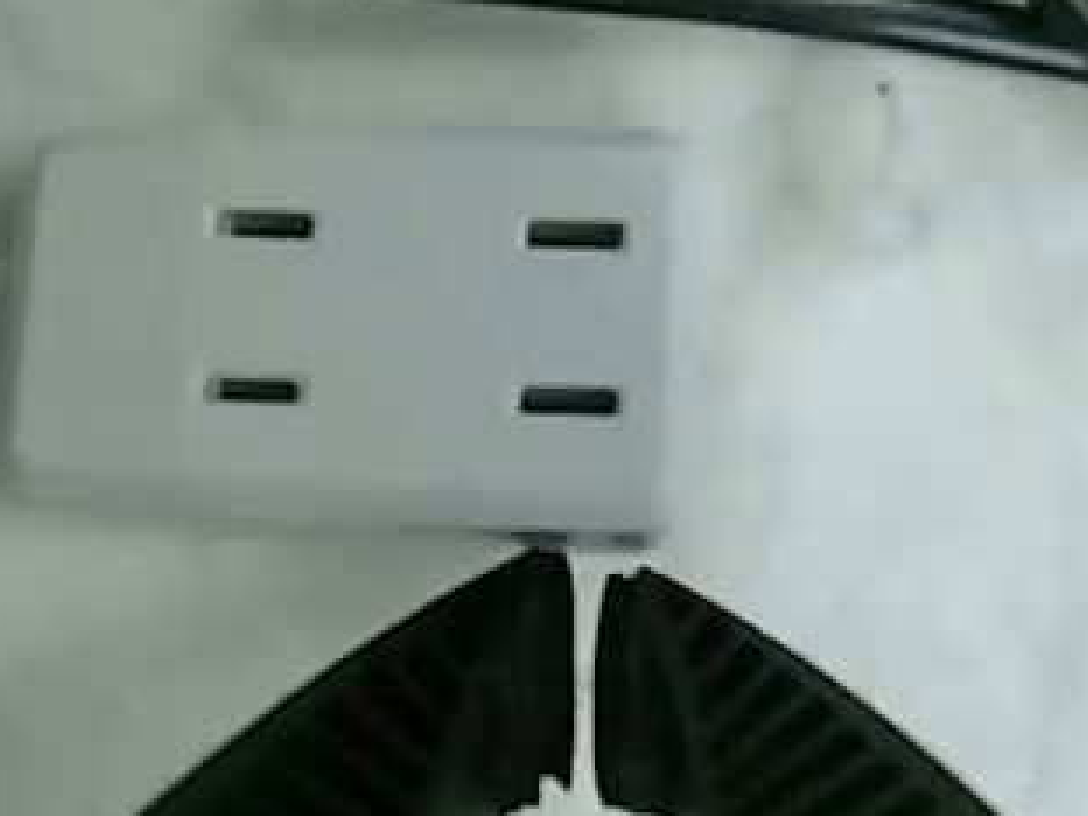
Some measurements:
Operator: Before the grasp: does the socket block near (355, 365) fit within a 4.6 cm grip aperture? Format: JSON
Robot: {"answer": true}
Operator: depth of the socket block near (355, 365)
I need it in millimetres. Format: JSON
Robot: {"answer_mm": 124}
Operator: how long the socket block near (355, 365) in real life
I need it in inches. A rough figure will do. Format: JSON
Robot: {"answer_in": 2}
